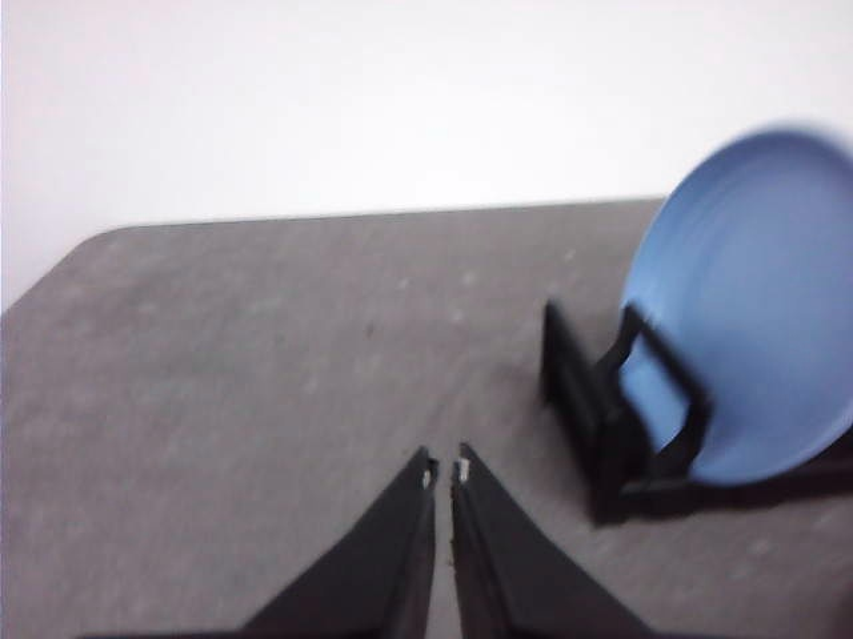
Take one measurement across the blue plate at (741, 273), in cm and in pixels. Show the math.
Actual size ≈ 19.4 cm
Opposite edges: (737, 141), (737, 483)
Size in pixels = 483 - 141 = 342 px
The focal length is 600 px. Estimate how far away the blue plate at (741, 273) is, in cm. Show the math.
Depth = focal length · actual size / size in pixels = 600 · 19.4 / 342 = 34.0 cm
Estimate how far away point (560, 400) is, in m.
0.393
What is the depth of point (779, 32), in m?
0.672
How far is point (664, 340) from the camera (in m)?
0.344
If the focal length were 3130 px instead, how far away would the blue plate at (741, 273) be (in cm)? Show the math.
Depth = focal length · actual size / size in pixels = 3130 · 19.4 / 342 = 177.5 cm
